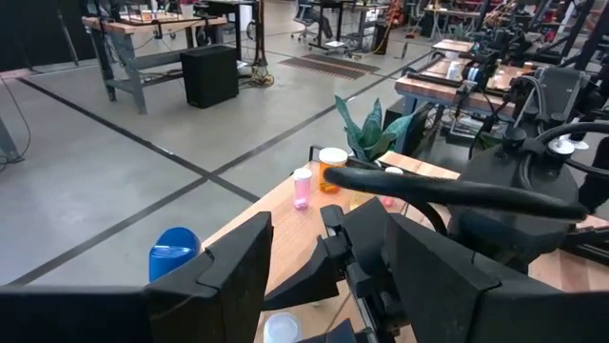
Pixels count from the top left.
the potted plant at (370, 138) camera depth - 68.0 cm
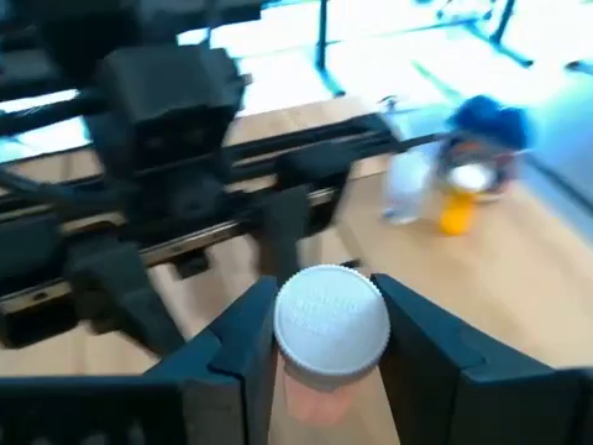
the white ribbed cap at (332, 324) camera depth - 8.7 cm
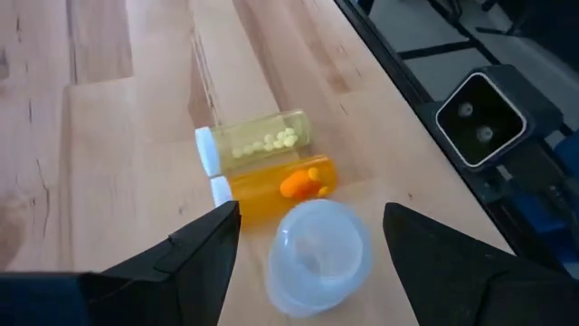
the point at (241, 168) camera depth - 17.0 cm
